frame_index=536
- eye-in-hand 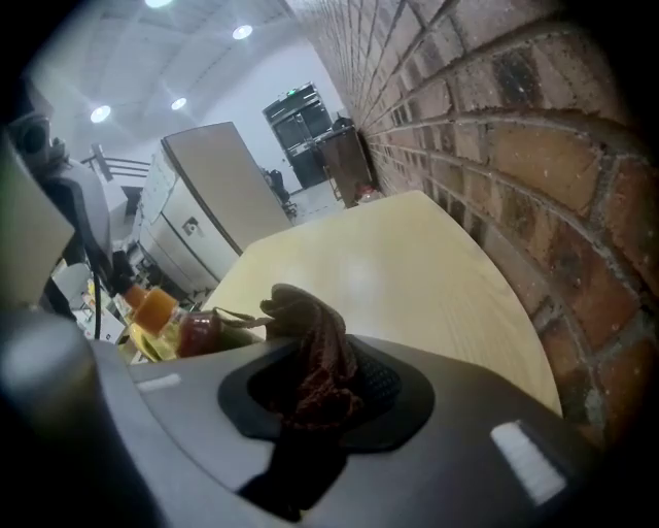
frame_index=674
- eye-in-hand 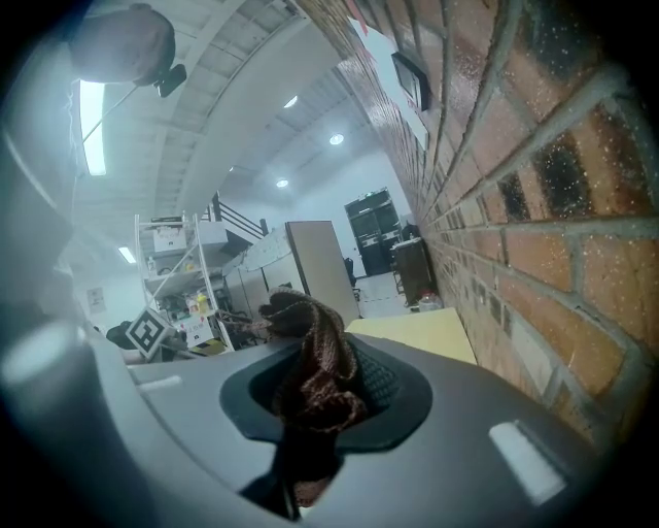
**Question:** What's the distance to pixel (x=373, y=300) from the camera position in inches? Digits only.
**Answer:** 137.0

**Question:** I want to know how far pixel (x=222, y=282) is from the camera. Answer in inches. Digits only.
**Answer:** 144.7

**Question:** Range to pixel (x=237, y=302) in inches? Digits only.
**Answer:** 132.8

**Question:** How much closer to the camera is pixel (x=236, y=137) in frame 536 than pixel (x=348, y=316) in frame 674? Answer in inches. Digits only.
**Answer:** 38.2

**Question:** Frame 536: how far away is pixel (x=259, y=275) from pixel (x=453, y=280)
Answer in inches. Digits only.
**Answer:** 14.5

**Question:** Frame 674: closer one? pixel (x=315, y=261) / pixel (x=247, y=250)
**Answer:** pixel (x=315, y=261)

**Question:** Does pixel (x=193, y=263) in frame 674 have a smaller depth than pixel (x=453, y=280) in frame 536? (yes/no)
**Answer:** No.

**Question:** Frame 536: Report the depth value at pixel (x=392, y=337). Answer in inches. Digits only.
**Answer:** 5.6

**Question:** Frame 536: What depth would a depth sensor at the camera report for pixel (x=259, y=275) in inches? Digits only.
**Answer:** 13.7

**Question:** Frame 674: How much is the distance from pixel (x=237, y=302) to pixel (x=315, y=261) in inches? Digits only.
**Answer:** 101.7

